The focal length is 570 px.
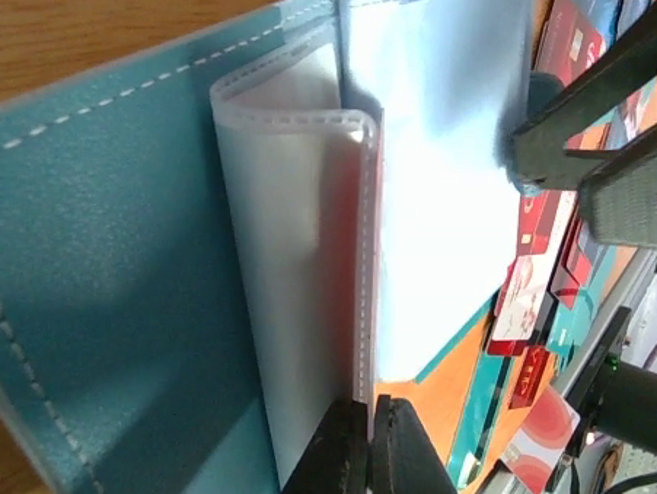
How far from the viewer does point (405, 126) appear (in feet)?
0.387

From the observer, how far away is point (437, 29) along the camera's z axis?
116 mm

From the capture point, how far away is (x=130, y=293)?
8.2 cm

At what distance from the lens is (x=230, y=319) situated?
3.98 inches

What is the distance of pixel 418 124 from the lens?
0.121 meters

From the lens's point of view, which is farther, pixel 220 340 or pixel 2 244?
pixel 220 340

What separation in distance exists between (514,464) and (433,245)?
263mm

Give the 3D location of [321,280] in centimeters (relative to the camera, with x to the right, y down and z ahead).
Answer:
(-0.1, 0.5, 9.0)

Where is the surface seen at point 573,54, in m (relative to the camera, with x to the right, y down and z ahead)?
(0.094, -0.074, 0.209)

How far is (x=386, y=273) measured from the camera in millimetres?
129

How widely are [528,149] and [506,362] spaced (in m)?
0.143

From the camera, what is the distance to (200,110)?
83 millimetres

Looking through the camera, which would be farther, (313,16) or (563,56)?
(563,56)

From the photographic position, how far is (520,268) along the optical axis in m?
0.228

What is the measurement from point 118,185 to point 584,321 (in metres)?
0.371

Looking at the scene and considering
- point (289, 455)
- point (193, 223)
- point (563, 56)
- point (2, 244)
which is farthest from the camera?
point (563, 56)

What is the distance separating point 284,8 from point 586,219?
0.077 meters

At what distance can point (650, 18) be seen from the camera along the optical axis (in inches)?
5.83

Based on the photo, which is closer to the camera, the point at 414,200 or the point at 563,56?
the point at 414,200

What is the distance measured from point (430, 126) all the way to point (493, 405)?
0.185 metres

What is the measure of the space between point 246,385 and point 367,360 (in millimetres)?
27

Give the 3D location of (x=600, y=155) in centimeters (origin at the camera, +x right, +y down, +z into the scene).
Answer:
(7.8, -2.6, 15.6)

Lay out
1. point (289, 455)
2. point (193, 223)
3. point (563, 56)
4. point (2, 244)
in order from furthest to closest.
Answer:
point (563, 56) → point (289, 455) → point (193, 223) → point (2, 244)
